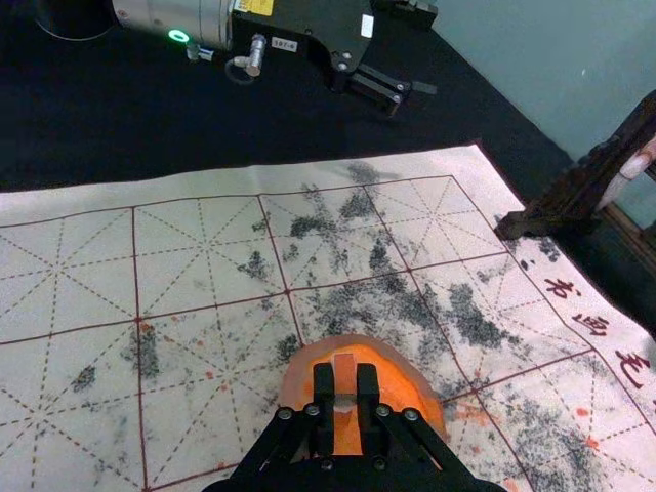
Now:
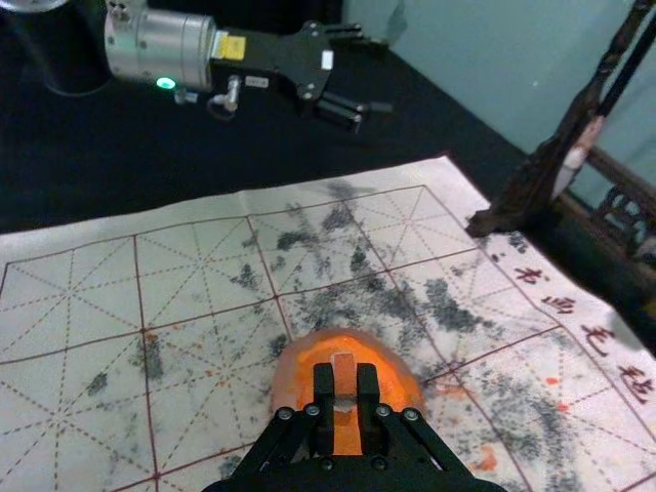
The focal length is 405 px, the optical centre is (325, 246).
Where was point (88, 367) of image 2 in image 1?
[74, 358]
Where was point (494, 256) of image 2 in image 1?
[523, 263]
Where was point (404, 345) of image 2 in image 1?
[424, 358]
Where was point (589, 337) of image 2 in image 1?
[623, 365]
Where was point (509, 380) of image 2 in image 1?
[536, 408]
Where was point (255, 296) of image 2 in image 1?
[264, 289]
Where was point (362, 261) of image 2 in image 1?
[382, 257]
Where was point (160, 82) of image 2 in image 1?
[172, 34]
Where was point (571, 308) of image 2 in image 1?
[604, 329]
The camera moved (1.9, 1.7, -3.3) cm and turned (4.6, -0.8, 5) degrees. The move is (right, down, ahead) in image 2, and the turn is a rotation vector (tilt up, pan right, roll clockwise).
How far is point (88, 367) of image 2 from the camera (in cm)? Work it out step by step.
In image 1: (74, 358)
Lens distortion: small
With the camera's turn undone = (74, 358) rotated by (-4.6, 0.8, -5) degrees = (87, 415)
Shift in y = 415 - 367 = 48 px
Pixels from centre = 415 - 246 = 169 px
Depth = (focal length * move down - pixels from centre * move ahead) / shift = (405 * 1.7 - 169 * (-3.3)) / 48 = (688.5 - (-557.7)) / 48 = 1246.2 / 48 = 26.0 cm
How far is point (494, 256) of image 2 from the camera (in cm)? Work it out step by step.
In image 1: (523, 263)
Lens distortion: small
With the camera's turn undone = (523, 263) rotated by (-4.6, 0.8, -5) degrees = (533, 278)
Shift in x = 533 - 494 = 39 px
Pixels from centre = 533 - 325 = 208 px
Depth = (focal length * move right - pixels from centre * move ahead) / shift = (405 * 1.9 - 208 * (-3.3)) / 39 = (769.5 - (-686.4)) / 39 = 1455.9 / 39 = 37.3 cm
